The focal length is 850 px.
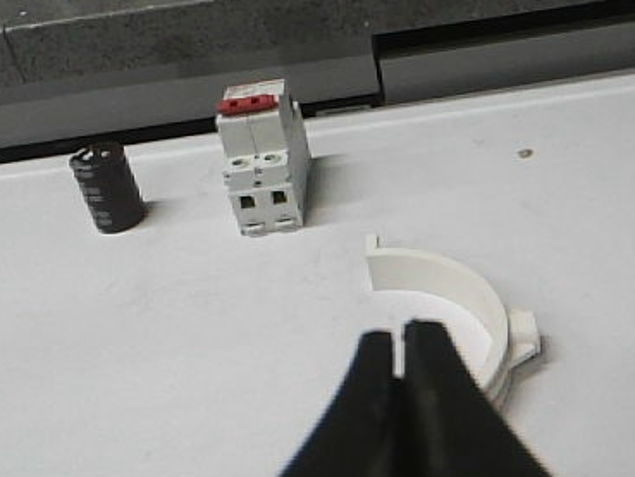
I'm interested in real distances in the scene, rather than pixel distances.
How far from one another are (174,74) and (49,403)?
254 millimetres

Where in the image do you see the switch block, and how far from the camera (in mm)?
(262, 161), 455 mm

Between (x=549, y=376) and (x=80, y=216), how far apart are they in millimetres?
311

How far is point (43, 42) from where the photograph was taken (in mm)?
557

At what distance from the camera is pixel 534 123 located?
51.5cm

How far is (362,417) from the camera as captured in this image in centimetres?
9.0

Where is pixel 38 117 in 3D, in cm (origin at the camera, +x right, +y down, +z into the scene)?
(-19.2, -8.5, 60.6)

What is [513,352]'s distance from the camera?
0.34 metres

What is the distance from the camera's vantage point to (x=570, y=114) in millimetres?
513

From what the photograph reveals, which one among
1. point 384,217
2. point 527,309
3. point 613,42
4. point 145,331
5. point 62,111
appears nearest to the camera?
point 527,309

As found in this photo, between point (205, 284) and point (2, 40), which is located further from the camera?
point (2, 40)

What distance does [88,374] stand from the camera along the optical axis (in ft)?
1.35

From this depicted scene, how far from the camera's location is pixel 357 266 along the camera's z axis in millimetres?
434

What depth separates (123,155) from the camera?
1.622ft

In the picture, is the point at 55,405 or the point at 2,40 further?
the point at 2,40

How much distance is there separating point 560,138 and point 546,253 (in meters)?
0.11

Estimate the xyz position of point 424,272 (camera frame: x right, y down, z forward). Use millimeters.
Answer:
(50, 16, 398)

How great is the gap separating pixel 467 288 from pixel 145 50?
11.32 inches
